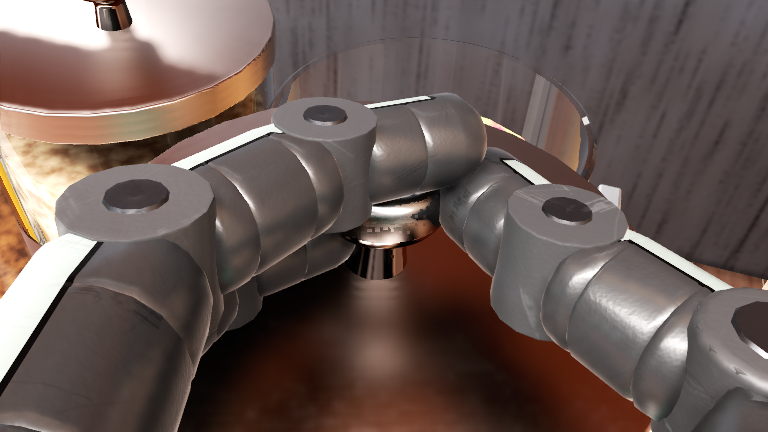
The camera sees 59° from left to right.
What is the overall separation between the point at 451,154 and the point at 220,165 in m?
0.039

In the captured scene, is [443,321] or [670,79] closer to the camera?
[443,321]

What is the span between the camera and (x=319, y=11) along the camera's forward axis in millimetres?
2009

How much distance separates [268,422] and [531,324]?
0.045 m

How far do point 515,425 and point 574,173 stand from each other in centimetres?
7.4

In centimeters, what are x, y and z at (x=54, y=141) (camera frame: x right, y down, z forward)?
(-10.7, -2.4, 22.0)

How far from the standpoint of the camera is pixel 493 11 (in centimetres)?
184.7

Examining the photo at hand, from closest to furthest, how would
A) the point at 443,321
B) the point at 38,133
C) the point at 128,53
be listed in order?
the point at 443,321 → the point at 38,133 → the point at 128,53

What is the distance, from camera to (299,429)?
10.9cm

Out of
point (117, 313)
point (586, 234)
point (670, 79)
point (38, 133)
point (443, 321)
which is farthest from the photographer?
point (670, 79)

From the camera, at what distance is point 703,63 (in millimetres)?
1767

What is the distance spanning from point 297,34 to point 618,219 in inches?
81.91

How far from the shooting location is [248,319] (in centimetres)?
12.0

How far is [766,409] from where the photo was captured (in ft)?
0.229

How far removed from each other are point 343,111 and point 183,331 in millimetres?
47

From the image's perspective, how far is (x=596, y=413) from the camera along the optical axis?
0.115 meters

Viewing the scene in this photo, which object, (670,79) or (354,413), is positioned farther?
(670,79)

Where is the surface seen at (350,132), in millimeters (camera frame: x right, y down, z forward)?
(-5, -12, 98)

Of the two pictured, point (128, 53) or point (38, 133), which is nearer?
point (38, 133)

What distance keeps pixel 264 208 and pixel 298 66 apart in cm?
214.4

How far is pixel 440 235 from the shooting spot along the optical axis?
14.6 centimetres

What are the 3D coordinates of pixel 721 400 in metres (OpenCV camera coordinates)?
(0.037, 0.020, 0.074)

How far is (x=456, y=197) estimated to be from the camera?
11.6cm
